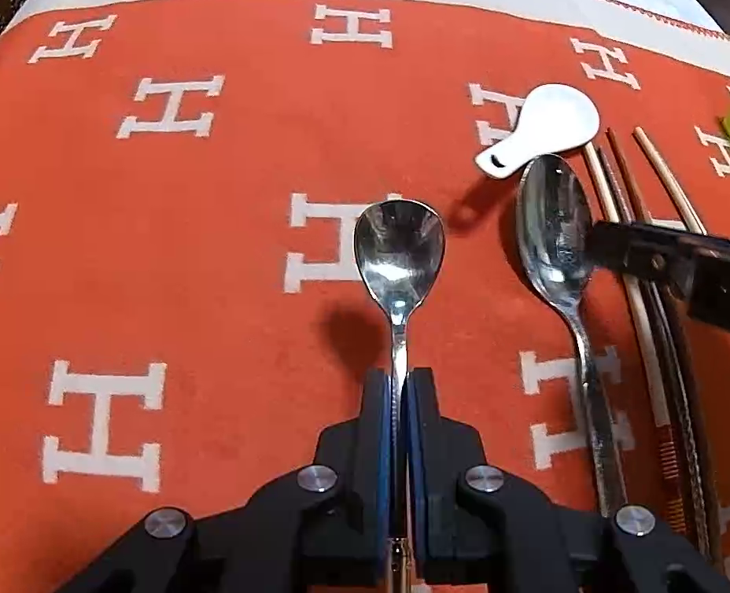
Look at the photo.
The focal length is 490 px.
Input: ok so the surface at [368, 582] and the surface at [17, 403], which one is further away from the camera in this shot
Output: the surface at [17, 403]
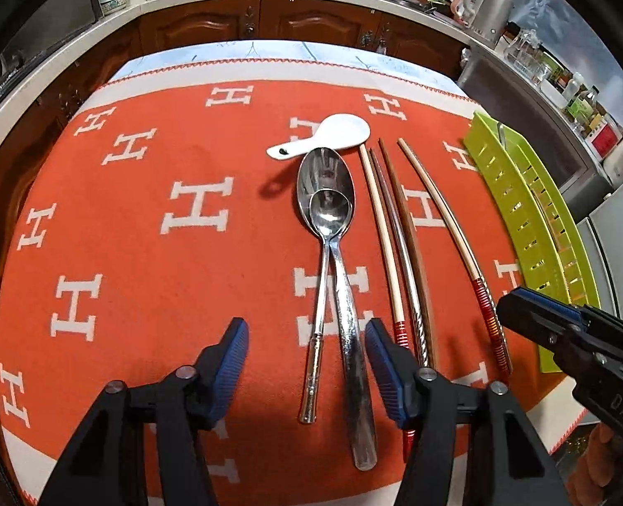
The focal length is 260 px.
Input: ok so the surface at [377, 414] and the surface at [485, 129], which one is further away from the camera in this shot
Output: the surface at [485, 129]
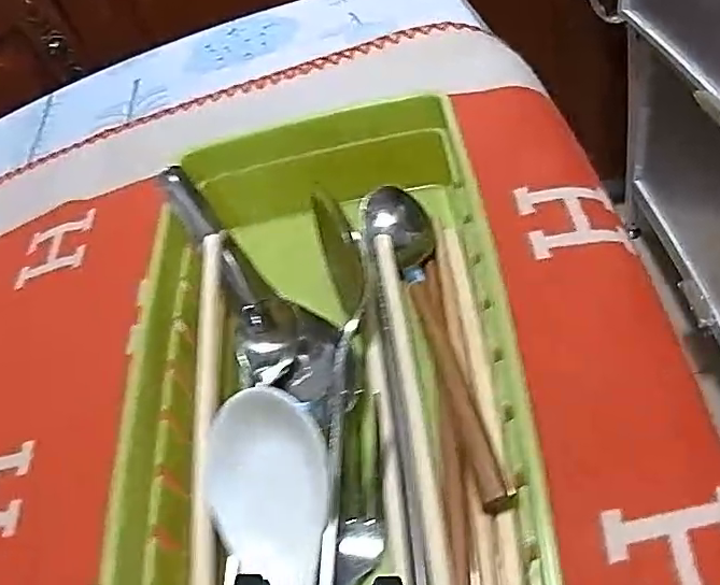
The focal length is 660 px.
Input: ok so the surface at [170, 485] and the surface at [149, 584], which one is further away from the camera in this shot
Output: the surface at [170, 485]
